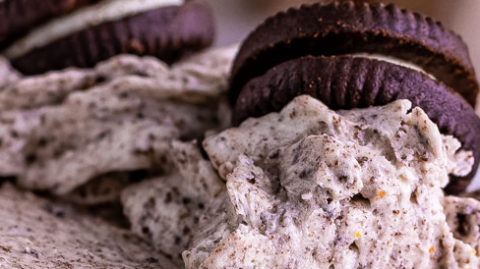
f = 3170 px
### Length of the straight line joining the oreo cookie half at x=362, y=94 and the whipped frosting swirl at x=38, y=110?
Measured in 3D, the distance from the oreo cookie half at x=362, y=94 to the whipped frosting swirl at x=38, y=110 is 0.040 meters.

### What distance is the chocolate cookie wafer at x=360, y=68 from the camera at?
The chocolate cookie wafer at x=360, y=68 is at a depth of 0.350 meters.

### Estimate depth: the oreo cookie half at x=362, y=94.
Measured from the camera, the oreo cookie half at x=362, y=94 is 0.350 meters away.

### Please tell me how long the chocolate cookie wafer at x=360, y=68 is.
Measured end to end, the chocolate cookie wafer at x=360, y=68 is approximately 0.027 meters.

